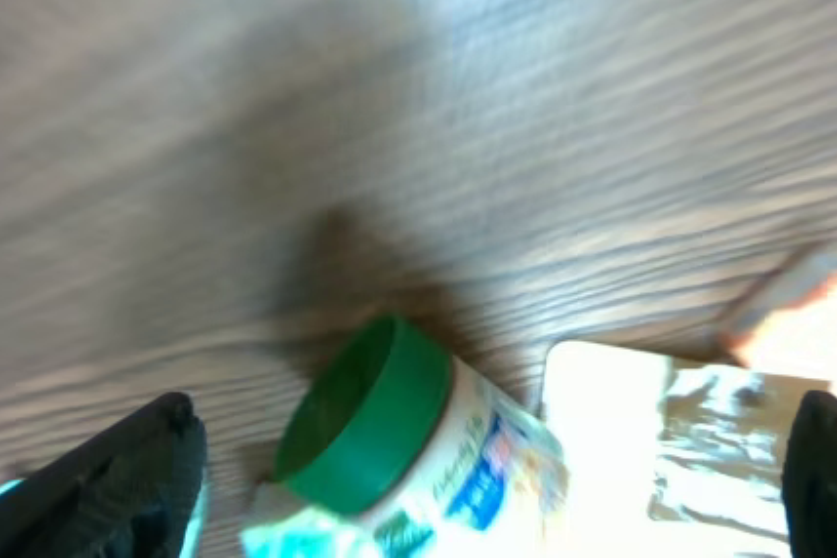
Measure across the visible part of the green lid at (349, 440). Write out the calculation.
Physical span ≈ 5.8 cm
Edges: (307, 499), (425, 338)
Apparent span = √((425 − 307)² + (499 − 338)²) = 200 px
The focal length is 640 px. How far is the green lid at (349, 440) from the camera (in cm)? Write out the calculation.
Depth = focal length × physical span / apparent span = 640 × 5.8 / 200 = 18.6 cm
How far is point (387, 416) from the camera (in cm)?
18.1
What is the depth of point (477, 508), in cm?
18.8
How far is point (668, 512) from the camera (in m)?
0.243
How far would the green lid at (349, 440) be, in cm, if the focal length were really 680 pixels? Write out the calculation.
Depth = focal length × physical span / apparent span = 680 × 5.8 / 200 = 19.7 cm
